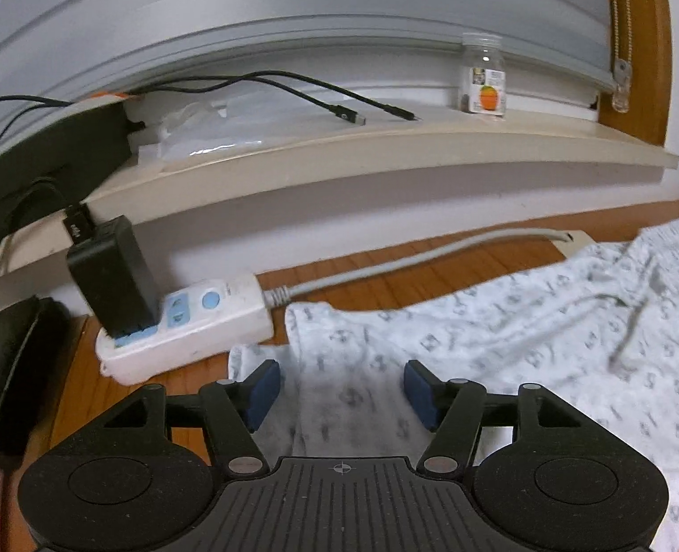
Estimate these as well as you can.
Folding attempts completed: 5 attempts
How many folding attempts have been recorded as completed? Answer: Five folding attempts have been completed.
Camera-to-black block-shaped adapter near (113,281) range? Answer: around 16 cm
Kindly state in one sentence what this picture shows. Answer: The picture shows a gripper facing a patterned cloth and a power strip on a wooden surface, with a cluttered ledge behind them.
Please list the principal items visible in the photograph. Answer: Power strip, black adapter, cables, jar, patterned cloth, gripper
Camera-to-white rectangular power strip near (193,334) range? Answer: around 18 cm
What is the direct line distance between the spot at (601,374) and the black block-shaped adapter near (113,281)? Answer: around 29 cm
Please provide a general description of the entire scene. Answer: A black gripper is positioned above a wooden surface on which a white patterned cloth is spread. A white power strip with a black adapter plugged into it rests beside the cloth. Behind them, a pale ledge holds black cables, clear plastic and a transparent jar.
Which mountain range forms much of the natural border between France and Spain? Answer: The Pyrenees
